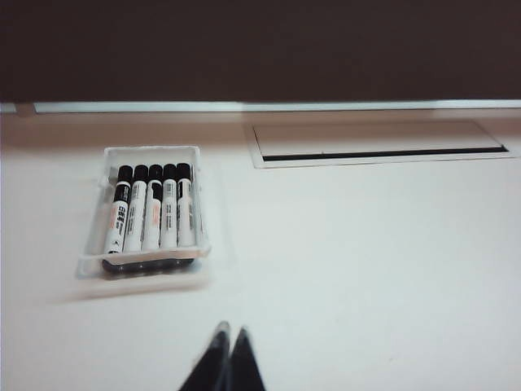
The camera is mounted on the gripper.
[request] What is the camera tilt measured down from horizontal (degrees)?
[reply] 39
